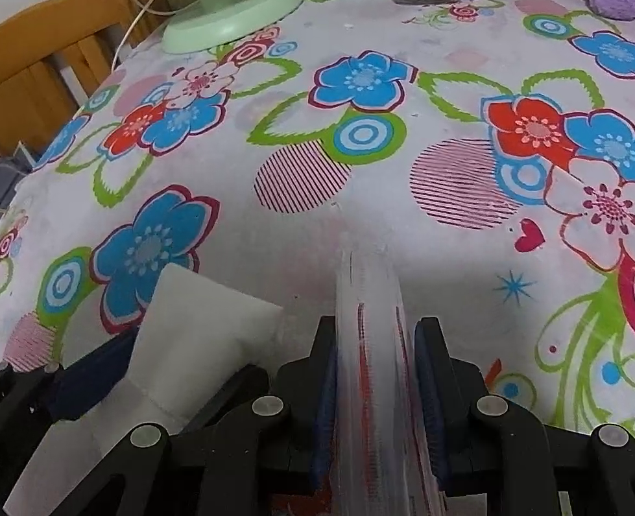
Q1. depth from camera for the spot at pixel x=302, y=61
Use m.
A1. Around 0.294 meters.

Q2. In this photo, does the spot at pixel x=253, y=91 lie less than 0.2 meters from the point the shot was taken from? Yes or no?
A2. No.

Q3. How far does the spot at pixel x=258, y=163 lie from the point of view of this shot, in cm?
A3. Looks like 22.9 centimeters.

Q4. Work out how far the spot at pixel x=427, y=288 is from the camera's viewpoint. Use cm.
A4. Its depth is about 15.9 centimeters.

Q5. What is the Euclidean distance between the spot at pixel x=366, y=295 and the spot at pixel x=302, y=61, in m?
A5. About 0.251 meters, straight-line.

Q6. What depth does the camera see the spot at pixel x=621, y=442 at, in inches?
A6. 2.2 inches, roughly.

